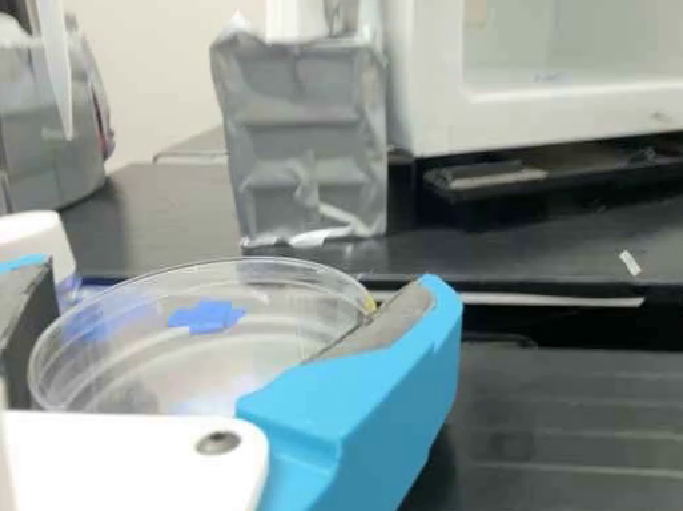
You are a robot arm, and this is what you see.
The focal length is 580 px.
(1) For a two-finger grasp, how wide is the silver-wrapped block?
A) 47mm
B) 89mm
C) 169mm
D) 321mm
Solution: B
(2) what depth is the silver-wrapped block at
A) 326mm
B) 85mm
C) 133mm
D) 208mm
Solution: A
